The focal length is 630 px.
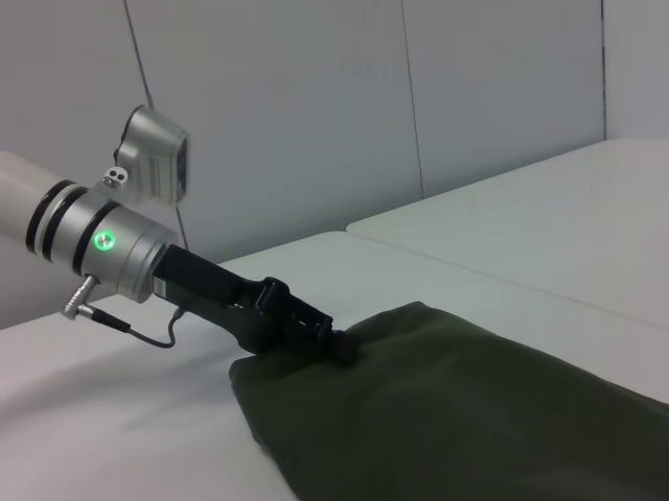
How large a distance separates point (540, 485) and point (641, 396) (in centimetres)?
10.8

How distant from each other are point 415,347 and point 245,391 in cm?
14.0

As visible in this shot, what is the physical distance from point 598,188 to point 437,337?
483 millimetres

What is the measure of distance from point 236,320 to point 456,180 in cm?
64.5

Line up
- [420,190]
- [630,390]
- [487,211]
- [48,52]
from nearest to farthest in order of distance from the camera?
[630,390] < [48,52] < [487,211] < [420,190]

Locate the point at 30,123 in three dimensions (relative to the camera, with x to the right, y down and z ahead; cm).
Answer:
(-36.1, -15.0, 74.6)

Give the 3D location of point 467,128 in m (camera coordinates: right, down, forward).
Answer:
(0.208, -0.202, 1.037)

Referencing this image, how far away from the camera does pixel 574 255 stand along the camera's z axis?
25.90 inches

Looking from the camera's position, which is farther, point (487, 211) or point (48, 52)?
point (487, 211)

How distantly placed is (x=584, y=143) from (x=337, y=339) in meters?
0.84

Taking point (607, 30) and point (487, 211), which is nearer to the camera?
point (487, 211)

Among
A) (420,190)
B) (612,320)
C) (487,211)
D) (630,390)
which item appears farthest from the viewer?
(420,190)

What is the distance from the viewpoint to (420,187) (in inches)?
40.16

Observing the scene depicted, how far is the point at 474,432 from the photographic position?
39.4 cm

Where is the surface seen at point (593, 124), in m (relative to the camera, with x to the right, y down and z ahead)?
(0.455, -0.230, 1.149)

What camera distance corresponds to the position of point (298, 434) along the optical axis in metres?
0.42

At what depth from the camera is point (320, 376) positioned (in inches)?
19.11

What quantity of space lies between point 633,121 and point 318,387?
2.892ft

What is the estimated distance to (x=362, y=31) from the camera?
91.5cm

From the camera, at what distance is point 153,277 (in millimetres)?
477

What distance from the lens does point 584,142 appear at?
1153 mm

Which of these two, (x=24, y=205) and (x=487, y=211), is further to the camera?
(x=487, y=211)

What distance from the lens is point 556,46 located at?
1.08 meters
